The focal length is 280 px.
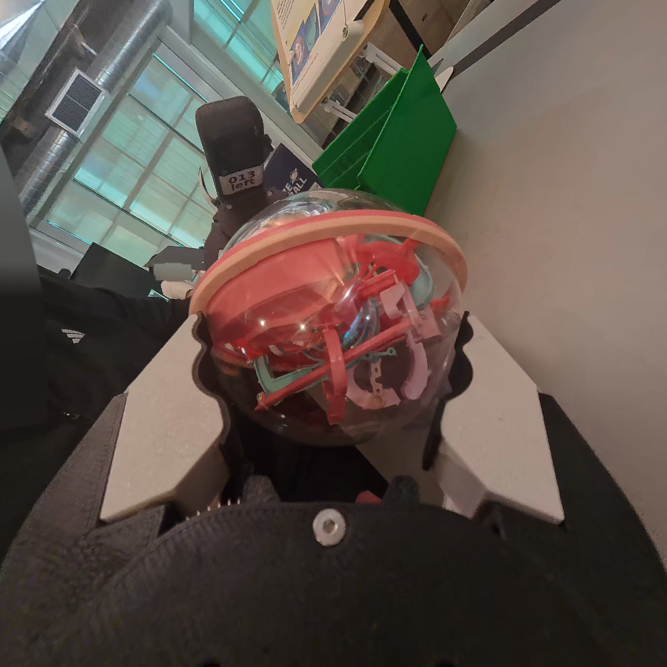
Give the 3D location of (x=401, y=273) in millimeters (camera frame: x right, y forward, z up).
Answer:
(29, 119, 25)

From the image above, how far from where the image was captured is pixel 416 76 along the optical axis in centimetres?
32.5

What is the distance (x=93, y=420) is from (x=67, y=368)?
0.067 metres

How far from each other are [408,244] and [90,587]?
13.1cm

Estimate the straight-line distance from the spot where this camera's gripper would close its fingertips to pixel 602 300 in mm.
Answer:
153

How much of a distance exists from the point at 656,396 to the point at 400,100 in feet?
1.133

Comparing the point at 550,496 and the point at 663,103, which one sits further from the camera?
the point at 663,103

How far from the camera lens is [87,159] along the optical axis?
167.64 inches

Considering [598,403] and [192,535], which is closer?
[192,535]

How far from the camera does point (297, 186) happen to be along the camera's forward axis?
772 mm

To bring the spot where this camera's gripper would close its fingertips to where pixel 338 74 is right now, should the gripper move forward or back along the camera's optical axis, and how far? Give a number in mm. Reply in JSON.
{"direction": "forward", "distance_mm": 303}

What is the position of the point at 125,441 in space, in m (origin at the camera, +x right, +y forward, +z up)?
(-0.050, 0.068, -0.026)

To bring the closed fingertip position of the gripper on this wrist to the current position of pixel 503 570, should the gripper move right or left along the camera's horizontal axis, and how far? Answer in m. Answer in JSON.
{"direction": "right", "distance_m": 0.027}

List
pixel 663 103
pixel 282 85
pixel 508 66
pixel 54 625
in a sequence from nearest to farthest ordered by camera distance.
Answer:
pixel 54 625
pixel 663 103
pixel 508 66
pixel 282 85

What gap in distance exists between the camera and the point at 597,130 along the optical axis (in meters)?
0.215

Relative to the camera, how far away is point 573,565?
4.8cm

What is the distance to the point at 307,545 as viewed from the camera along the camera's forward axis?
47 millimetres

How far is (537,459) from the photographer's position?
0.212ft

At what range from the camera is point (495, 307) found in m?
0.211

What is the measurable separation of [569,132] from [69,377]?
509 millimetres

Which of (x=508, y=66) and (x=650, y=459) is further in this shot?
(x=508, y=66)

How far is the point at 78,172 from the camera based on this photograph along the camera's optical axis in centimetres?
425.0

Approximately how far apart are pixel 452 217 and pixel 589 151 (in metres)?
0.113

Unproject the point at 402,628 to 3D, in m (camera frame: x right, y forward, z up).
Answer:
(0.010, 0.039, -0.041)

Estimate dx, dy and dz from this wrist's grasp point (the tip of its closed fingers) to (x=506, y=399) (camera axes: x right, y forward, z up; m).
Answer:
(0.049, -0.072, -0.034)

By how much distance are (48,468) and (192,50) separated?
614.3 cm

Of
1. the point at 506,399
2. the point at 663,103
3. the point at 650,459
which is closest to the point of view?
the point at 506,399
